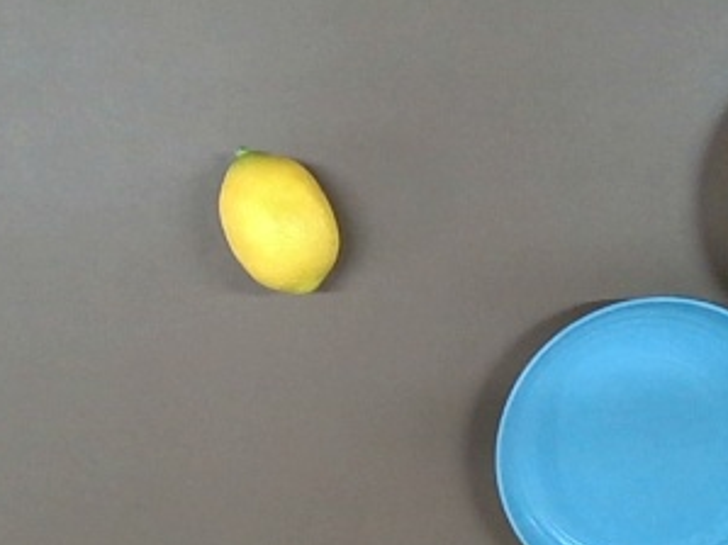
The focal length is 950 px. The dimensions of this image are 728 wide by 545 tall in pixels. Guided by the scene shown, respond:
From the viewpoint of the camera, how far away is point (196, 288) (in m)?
0.596

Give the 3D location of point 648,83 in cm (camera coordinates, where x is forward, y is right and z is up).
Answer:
(59.0, 17.4, 11.5)

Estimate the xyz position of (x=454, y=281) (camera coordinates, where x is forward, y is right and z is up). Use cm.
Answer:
(59.9, 5.6, -0.6)

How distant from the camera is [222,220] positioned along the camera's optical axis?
0.553 meters

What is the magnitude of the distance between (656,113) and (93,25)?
0.350 metres

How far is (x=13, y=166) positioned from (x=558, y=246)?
0.346 meters

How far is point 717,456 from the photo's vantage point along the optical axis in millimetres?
604

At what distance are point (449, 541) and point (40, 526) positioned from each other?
0.885 ft

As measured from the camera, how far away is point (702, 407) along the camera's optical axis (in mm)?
601

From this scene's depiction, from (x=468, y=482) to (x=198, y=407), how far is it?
0.596 ft

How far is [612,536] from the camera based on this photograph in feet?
2.000

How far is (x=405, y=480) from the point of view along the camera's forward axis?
610mm

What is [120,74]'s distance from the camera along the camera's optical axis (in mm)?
582

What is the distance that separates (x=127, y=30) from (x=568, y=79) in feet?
0.893

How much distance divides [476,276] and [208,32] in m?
0.224

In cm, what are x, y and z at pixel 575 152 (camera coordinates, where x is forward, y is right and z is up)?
(59.3, 13.0, 7.4)

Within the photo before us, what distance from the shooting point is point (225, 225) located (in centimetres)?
55.1

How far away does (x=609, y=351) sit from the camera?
0.596 metres
